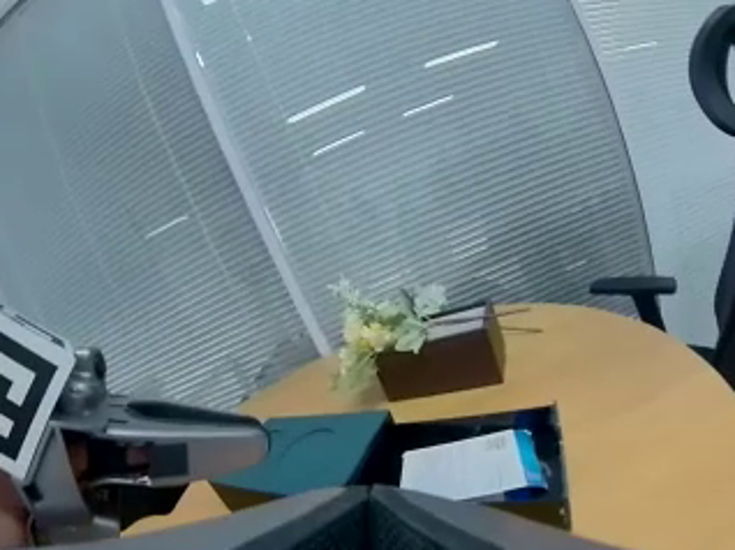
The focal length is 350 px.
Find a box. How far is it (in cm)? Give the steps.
Position in the image: (461, 354)
Endpoints: (377, 363), (503, 341)
Apparent span = sqrt((503 - 377)^2 + (363 - 341)^2) = 128 px
Physical span: about 19.8 cm
Distance = focal length * physical span / apparent span = 350 * 19.8 / 128 = 54.1 cm
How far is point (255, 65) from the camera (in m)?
0.810
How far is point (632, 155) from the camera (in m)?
0.847
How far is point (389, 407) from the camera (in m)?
0.576
